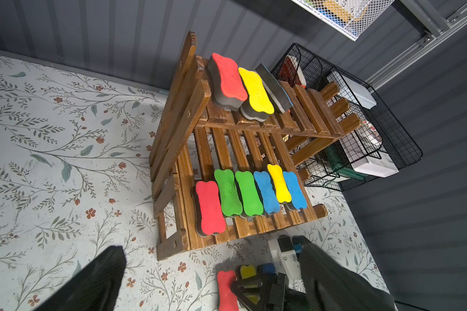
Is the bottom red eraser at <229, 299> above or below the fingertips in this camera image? below
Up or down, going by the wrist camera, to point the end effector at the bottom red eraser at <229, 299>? down
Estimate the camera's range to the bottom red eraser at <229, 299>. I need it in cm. 35.1 cm
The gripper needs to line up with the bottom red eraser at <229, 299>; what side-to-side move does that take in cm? right by 3.7 cm
